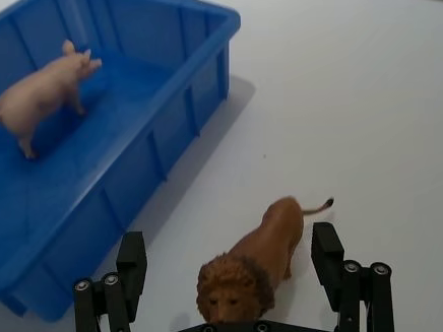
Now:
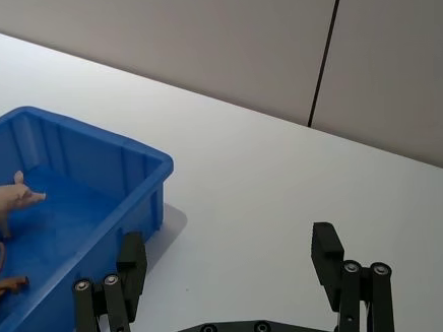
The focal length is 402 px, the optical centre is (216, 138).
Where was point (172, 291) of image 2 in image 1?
[247, 157]
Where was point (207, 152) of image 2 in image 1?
[268, 20]
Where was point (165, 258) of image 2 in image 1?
[235, 126]
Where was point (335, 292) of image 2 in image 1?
on the gripper
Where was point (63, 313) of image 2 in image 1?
[139, 175]
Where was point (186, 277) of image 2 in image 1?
[261, 143]
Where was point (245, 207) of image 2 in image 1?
[317, 73]
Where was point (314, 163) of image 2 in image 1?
[391, 25]
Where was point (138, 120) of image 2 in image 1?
out of view
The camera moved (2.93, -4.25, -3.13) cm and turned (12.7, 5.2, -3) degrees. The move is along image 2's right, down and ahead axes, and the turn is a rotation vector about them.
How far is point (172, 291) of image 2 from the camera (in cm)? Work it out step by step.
In image 1: (247, 157)
Lens distortion: small
Corrected for the turn = (247, 157) rotated by (-12.7, -5.2, 3) degrees = (207, 249)
Parallax in y = 249 − 291 = -42 px
Pixels from centre = 249 − 138 = 111 px
Depth = (focal length × move down − pixels from centre × move ahead) / parallax = (402 × (-4.25) − 111 × (-3.13)) / (-42) = (-1708.5 − (-347.43)) / (-42) = -1361.07 / (-42) = 32.4 cm
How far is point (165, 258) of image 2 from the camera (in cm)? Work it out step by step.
In image 1: (235, 126)
Lens distortion: small
Corrected for the turn = (235, 126) rotated by (-12.7, -5.2, 3) degrees = (197, 216)
Parallax in y = 216 − 258 = -42 px
Pixels from centre = 216 − 138 = 78 px
Depth = (focal length × move down − pixels from centre × move ahead) / parallax = (402 × (-4.25) − 78 × (-3.13)) / (-42) = (-1708.5 − (-244.14)) / (-42) = -1464.36 / (-42) = 34.9 cm
